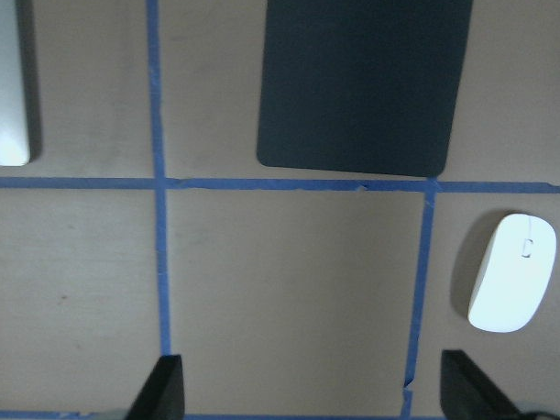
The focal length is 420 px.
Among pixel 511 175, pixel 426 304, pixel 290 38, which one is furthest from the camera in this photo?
pixel 426 304

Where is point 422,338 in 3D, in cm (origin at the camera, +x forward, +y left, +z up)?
(40.9, -13.7, -12.4)

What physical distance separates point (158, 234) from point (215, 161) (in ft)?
0.281

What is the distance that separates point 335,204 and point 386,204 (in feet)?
0.147

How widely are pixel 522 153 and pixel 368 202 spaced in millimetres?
139

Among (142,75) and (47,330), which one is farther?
(47,330)

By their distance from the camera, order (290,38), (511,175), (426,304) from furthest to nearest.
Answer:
(426,304)
(511,175)
(290,38)

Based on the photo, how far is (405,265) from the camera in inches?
15.40

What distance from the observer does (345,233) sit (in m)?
0.384

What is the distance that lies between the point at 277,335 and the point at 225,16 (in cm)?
28.7

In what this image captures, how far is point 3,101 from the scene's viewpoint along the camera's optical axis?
0.352 metres

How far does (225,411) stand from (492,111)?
1.238 feet

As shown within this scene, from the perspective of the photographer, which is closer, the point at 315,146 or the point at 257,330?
the point at 315,146

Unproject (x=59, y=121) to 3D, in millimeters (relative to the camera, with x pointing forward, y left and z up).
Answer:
(361, 188, 76)

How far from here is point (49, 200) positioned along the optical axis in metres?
0.377

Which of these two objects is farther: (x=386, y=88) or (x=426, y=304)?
(x=426, y=304)

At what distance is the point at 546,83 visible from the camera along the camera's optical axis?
35.2 centimetres

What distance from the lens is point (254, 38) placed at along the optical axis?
344 millimetres

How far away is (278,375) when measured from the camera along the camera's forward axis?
1.374ft

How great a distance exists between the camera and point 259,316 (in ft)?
1.325

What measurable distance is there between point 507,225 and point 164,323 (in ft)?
1.065

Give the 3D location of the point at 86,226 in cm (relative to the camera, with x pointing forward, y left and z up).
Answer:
(38.3, 17.5, -1.4)

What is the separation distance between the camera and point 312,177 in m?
0.372
